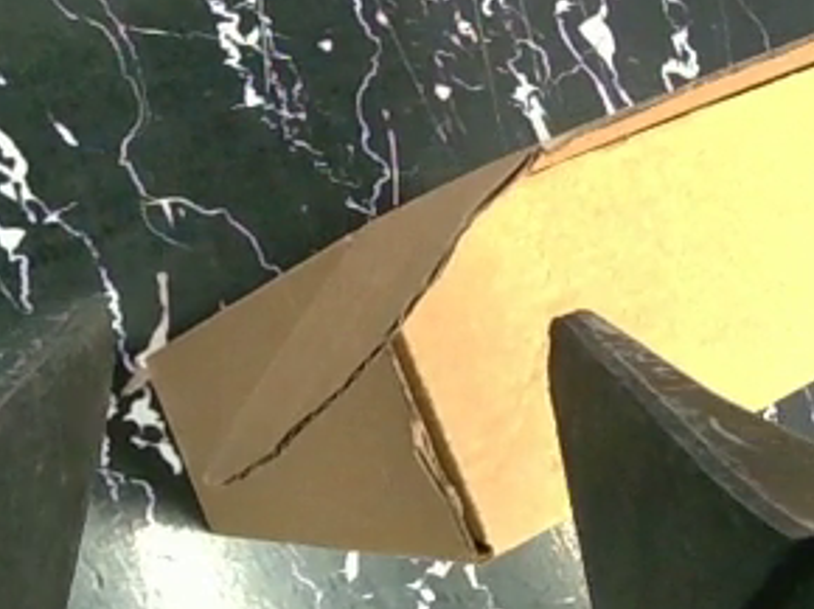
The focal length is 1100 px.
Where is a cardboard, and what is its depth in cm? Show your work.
Location: (770, 217)
Edge pixels: (666, 96), (808, 380)
Apparent size = √((808 − 666)² + (380 − 96)²) = 318 px
Physical size ≈ 6.3 cm
Depth = focal length × physical size / apparent size = 1100 × 6.3 / 318 = 21.8 cm
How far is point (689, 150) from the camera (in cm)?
22.2
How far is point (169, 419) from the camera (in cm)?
34.5
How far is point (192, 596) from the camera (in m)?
0.34
